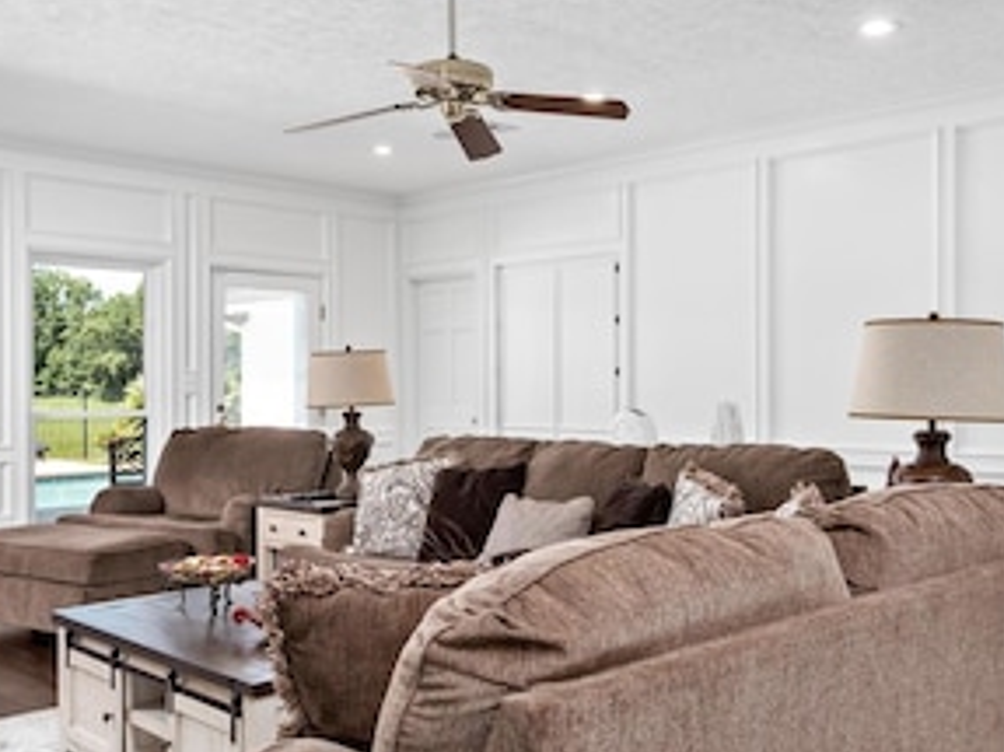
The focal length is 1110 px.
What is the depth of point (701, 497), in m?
3.619
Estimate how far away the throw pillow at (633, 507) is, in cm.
400.0
